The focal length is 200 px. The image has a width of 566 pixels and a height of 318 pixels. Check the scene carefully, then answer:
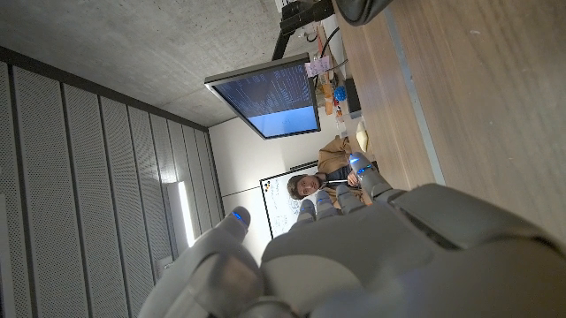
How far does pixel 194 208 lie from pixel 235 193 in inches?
22.42

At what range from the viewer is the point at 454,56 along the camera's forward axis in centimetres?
15.6

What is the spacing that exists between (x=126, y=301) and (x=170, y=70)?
4.830ft

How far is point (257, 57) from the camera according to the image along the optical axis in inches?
62.84

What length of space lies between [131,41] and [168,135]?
885 mm

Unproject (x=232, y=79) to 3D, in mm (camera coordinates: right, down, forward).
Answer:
(-179, -283, 678)

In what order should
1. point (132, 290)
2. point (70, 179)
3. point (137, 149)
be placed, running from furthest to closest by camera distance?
point (137, 149) > point (132, 290) > point (70, 179)

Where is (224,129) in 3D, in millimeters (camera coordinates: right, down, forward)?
(-791, -481, 2595)

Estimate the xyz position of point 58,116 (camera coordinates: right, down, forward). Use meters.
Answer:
(-1.320, -0.284, 1.149)

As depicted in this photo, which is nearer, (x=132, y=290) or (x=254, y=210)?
(x=132, y=290)

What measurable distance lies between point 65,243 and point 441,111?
1610 mm

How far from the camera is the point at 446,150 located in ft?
0.648

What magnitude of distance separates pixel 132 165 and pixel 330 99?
162.1 centimetres

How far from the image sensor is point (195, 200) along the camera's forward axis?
80.84 inches

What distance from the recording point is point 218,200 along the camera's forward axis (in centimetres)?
244.4

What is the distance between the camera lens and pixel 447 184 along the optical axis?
20.9cm

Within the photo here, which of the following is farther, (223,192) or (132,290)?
(223,192)

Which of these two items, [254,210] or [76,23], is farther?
[254,210]

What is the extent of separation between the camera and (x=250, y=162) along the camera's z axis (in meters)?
2.480

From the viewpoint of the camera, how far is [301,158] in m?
2.351

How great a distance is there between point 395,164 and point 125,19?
143.8 cm

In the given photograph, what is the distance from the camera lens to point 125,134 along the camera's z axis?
1505 mm

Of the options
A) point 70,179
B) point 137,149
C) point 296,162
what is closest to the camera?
point 70,179
